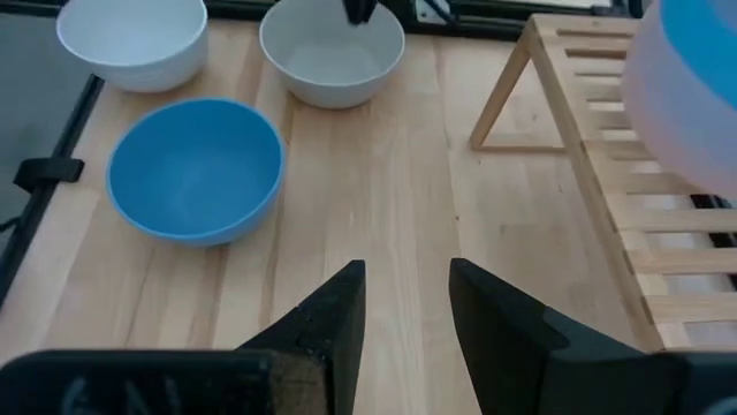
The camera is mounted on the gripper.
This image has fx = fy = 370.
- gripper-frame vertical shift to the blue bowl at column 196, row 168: 4.0 cm down.
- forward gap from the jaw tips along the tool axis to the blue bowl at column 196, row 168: 27.9 cm.
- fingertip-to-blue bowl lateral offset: 19.3 cm to the left.
